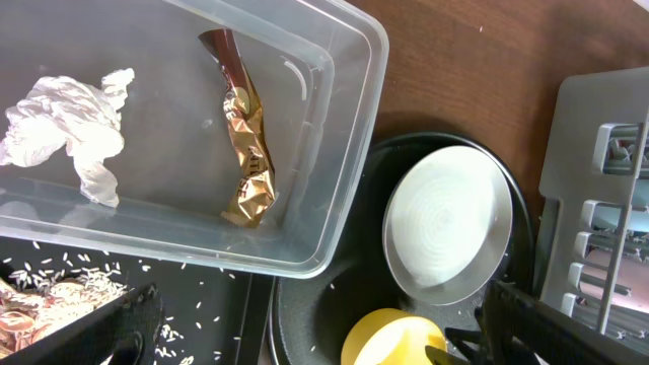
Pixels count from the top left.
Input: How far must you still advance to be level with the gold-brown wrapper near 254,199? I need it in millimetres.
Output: 172 mm.
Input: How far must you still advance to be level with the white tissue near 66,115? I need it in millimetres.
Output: 137 mm.
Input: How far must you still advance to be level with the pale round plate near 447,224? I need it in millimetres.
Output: 266 mm.
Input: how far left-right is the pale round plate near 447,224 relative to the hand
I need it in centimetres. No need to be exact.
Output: 15 cm to the right.
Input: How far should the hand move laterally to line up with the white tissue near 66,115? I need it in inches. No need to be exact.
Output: 7 in to the left.
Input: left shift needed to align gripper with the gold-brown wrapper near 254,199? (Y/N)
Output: Y.
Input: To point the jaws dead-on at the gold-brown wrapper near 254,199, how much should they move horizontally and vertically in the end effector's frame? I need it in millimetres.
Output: 59 mm to the left, 62 mm down.
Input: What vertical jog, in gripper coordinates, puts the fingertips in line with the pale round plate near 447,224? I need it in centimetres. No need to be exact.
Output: 15 cm down.
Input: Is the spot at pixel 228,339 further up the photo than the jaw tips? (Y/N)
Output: N.
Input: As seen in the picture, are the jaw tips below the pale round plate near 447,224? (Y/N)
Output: Y.
